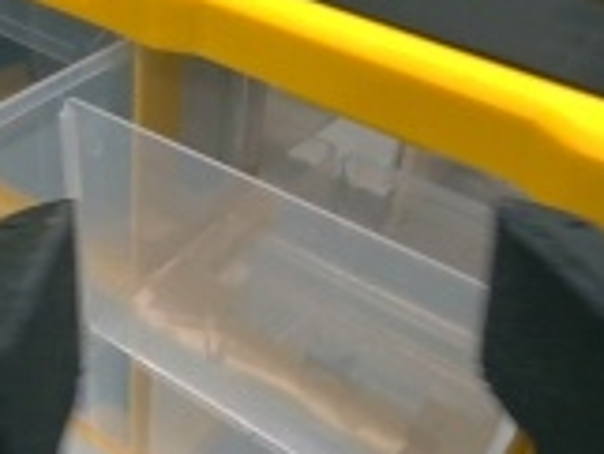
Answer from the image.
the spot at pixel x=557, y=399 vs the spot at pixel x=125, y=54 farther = spot at pixel x=125, y=54
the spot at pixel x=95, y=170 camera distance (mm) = 183
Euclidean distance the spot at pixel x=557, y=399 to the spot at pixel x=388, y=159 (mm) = 108
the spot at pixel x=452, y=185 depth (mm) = 180
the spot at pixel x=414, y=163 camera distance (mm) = 184
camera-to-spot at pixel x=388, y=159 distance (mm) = 188
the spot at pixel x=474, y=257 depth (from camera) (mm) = 184
